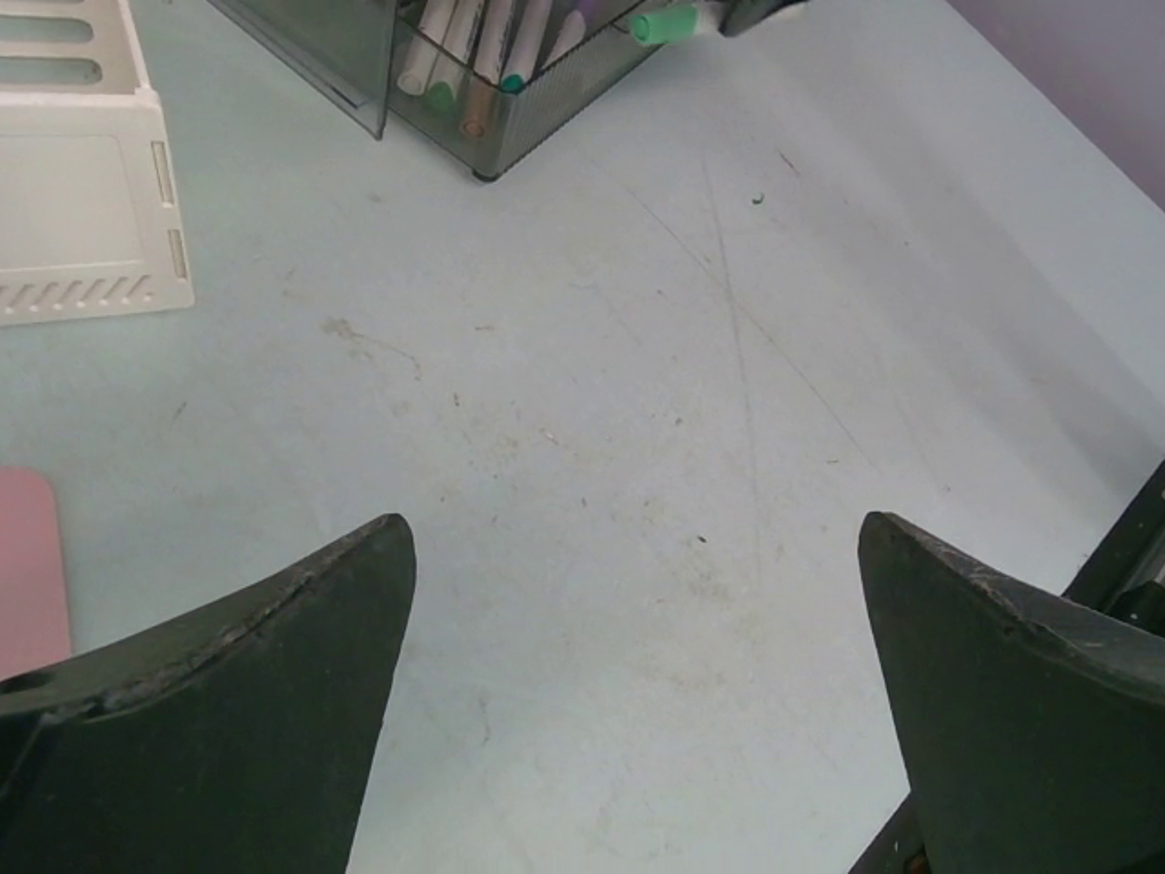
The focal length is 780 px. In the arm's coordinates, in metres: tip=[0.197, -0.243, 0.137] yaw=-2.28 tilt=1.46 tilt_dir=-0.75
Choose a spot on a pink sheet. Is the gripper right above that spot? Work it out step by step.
Pink sheet: pixel (0, 636)
Spot straight below the gripper: (492, 697)
Offset right in the image ≈ -0.137 m
Offset up in the image ≈ 0.003 m
Image right, in the arm's axes = (cos(yaw), sin(yaw)) = (cos(-2.28), sin(-2.28)) = (-0.651, -0.759)
Image up, in the arm's axes = (-sin(yaw), cos(yaw)) = (0.759, -0.651)
Move = offset right * image right + offset up * image up = -0.137 * (-0.651, -0.759) + 0.003 * (0.759, -0.651) = (0.091, 0.102) m
New position = tip + move = (0.197, -0.243) + (0.091, 0.102) = (0.288, -0.141) m
Length of the move = sqrt(0.091^2 + 0.102^2) = 0.137 m
Lined up (within 0.02 m)? 0.137 >= 0.02, so no
